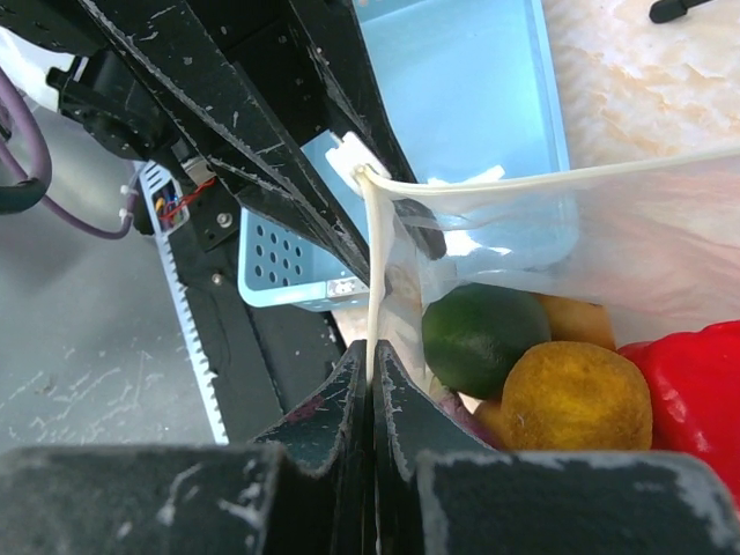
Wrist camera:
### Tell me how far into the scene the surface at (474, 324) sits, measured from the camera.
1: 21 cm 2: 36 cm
1

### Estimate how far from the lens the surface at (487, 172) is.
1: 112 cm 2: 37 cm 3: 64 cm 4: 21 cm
2

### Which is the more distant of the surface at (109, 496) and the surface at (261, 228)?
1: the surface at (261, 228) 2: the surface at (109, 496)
1

